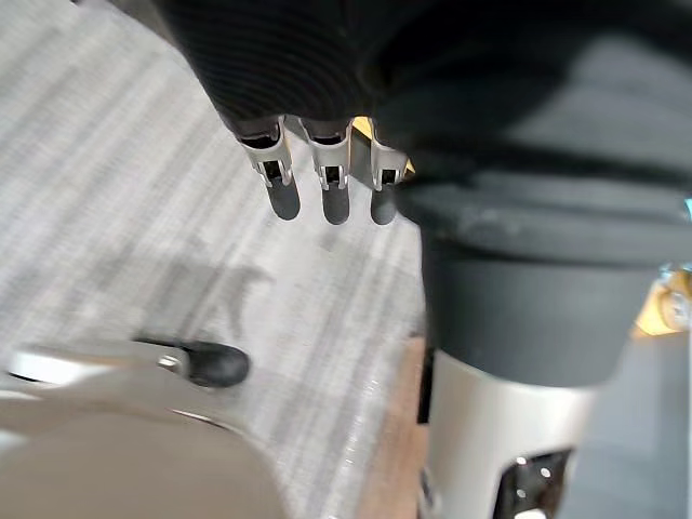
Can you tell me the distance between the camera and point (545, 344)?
45mm

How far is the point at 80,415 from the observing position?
0.15m

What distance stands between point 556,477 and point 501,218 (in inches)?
1.57

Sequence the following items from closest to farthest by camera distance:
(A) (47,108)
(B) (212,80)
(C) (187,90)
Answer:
1. (B) (212,80)
2. (A) (47,108)
3. (C) (187,90)

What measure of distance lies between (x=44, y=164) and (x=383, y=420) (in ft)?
2.19

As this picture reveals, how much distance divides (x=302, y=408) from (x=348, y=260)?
29.4 centimetres

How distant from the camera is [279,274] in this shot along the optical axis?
0.60 m

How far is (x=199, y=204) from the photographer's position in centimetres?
56.3

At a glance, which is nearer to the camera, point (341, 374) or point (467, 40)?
point (467, 40)

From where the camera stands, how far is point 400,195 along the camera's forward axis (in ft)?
0.19

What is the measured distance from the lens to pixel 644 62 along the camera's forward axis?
0.121 ft

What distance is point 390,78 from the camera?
52 mm

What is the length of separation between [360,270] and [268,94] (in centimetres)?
61.1

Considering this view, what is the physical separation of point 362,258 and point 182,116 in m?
0.42

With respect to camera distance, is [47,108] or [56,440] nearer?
[56,440]

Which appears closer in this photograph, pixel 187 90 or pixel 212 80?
pixel 212 80

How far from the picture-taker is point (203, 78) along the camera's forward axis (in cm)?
7.1

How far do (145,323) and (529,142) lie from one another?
584 millimetres

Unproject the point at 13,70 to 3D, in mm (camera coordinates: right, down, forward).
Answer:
(-518, -302, 477)

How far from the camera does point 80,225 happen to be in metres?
0.49

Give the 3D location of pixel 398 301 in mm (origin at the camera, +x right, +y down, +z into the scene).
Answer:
(94, 68, 713)

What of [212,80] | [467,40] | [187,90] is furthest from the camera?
[187,90]

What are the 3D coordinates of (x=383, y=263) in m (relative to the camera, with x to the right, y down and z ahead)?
(0.061, -0.015, 0.711)
